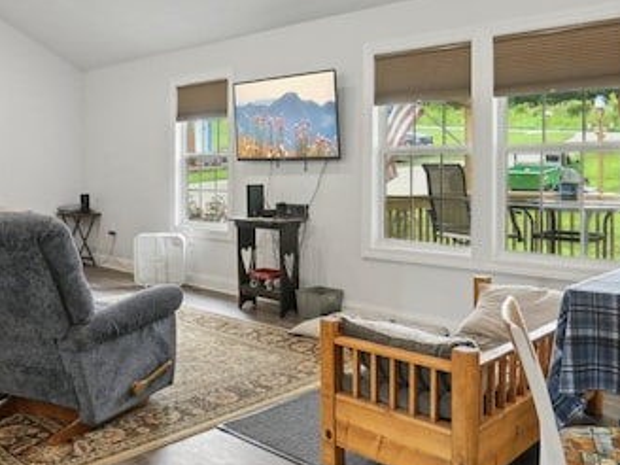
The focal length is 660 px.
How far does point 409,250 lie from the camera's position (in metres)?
4.99

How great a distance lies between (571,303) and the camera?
88.0 inches

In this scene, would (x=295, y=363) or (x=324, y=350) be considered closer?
(x=324, y=350)

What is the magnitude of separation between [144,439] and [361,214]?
2.73 metres

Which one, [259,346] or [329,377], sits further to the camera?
[259,346]

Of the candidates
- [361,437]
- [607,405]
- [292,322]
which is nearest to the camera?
[361,437]

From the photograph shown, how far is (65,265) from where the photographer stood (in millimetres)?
2720

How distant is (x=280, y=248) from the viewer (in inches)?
215

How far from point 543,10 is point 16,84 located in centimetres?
614

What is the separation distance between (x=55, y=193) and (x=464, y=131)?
5524 millimetres

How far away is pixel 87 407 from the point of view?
294 centimetres

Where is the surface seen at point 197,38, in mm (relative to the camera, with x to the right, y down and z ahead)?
(-1121, -1930, 6410)

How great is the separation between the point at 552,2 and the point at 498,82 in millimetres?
597

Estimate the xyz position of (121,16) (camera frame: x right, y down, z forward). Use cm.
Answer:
(-188, -216, 639)

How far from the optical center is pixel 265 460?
2821 mm

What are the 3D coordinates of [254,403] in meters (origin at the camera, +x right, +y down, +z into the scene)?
(-0.29, 0.87, 3.45)

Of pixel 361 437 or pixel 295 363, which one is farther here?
pixel 295 363

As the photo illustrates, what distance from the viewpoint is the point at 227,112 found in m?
6.34

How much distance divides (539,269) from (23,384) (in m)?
3.06

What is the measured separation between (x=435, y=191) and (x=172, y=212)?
328cm

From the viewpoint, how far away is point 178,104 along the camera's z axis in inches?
275

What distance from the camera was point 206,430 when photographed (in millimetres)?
3124

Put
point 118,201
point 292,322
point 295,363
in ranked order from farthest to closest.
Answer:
1. point 118,201
2. point 292,322
3. point 295,363
